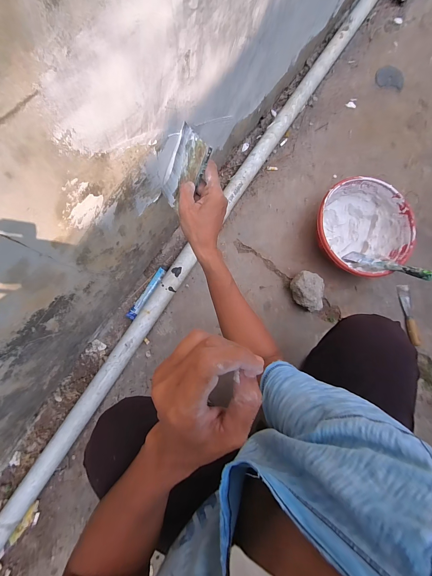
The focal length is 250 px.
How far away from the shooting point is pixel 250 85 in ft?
1.68

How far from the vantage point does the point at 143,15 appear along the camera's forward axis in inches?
8.56

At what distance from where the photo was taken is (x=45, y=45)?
0.558 ft

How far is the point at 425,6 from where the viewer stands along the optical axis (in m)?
0.87

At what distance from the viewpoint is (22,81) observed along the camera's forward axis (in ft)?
0.56

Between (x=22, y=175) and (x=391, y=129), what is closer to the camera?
(x=22, y=175)

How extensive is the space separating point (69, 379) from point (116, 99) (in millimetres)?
627

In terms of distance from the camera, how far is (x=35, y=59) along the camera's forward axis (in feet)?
0.56

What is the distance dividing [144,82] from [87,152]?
0.318ft

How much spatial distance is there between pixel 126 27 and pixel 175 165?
192 millimetres

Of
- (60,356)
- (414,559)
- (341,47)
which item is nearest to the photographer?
(414,559)

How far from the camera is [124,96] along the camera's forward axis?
0.831ft

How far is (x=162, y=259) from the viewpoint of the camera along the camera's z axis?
678mm

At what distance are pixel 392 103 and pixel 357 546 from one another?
1.13 m

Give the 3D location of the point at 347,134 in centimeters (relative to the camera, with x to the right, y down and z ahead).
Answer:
(41.3, -48.2, 78.0)

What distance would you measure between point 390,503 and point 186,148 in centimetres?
43.9

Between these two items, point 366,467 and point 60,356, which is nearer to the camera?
point 366,467

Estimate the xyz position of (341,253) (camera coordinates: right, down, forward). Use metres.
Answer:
(0.365, -0.100, 0.720)

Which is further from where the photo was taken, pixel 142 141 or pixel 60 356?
pixel 60 356

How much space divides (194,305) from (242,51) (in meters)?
0.52

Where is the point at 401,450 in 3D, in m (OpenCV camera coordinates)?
(0.141, 0.123, 0.188)

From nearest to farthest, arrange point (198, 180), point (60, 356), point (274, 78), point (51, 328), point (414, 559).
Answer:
point (414, 559)
point (198, 180)
point (51, 328)
point (60, 356)
point (274, 78)

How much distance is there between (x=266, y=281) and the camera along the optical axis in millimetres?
694
